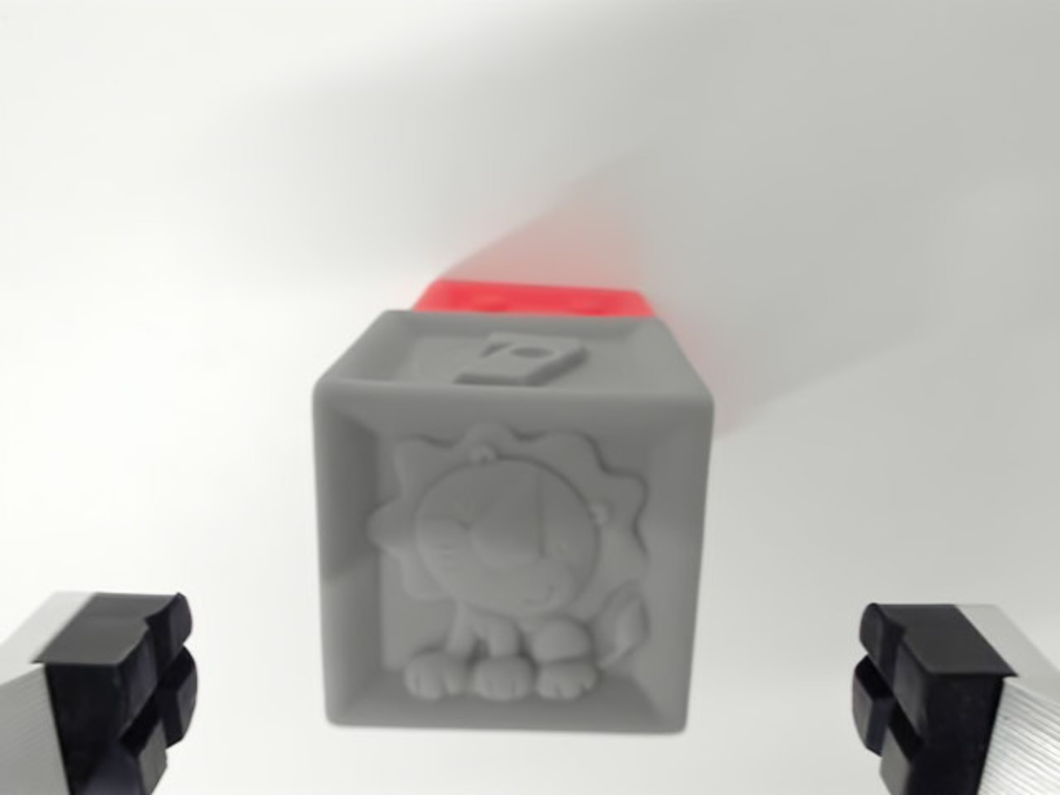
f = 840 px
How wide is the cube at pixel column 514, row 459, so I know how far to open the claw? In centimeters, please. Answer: 5.4 cm.
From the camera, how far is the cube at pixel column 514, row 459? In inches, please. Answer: 4.6 in.
